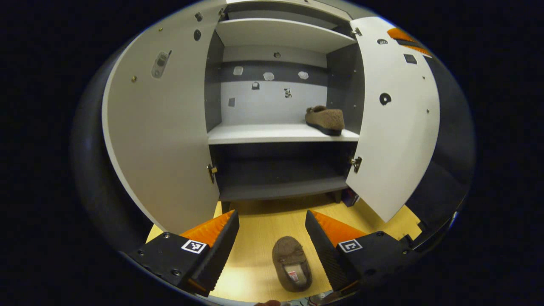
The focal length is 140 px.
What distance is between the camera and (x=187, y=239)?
64mm

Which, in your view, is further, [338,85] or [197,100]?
[338,85]

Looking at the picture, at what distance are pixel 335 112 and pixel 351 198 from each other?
14.59 inches

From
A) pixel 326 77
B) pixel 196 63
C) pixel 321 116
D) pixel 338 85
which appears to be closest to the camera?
pixel 196 63

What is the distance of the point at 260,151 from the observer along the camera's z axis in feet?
2.131

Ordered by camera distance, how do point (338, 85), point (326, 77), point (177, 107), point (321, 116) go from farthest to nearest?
1. point (326, 77)
2. point (338, 85)
3. point (321, 116)
4. point (177, 107)

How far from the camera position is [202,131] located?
28.2 centimetres

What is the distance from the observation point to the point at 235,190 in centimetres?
40.4

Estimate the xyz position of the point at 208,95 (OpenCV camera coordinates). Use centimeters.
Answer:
(-19.0, -19.7, 33.5)

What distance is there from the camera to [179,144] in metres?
0.181

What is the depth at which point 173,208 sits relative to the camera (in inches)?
5.66

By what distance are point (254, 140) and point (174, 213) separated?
0.848ft

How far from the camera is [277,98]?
0.551 meters

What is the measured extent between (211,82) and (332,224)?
1.597 ft

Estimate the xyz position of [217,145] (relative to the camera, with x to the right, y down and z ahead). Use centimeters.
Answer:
(-19.2, -3.3, 44.9)

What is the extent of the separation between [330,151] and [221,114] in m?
0.520

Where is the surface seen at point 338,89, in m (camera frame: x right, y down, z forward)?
(0.275, -0.305, 0.453)

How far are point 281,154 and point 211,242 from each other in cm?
60.4

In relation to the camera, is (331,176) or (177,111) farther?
(331,176)

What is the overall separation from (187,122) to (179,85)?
0.260ft

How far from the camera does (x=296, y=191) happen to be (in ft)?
1.327

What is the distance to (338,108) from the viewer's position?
1.583ft
